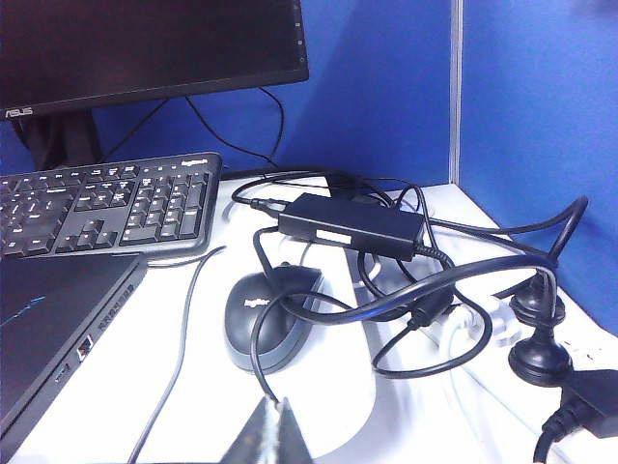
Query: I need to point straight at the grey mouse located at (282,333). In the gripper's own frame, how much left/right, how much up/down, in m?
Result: Go 0.013m left and 0.109m down.
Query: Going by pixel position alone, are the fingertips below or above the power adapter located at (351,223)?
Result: The fingertips appear below the power adapter located at (351,223) in the photo.
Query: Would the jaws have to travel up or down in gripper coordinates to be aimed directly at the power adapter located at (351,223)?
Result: Shift down.
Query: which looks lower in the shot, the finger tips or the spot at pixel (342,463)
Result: The spot at pixel (342,463) is lower in the shot.
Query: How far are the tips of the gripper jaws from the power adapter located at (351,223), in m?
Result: Estimated at 0.308m.
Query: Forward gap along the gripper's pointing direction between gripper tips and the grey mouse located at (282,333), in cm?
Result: 12.9cm in the pointing direction.
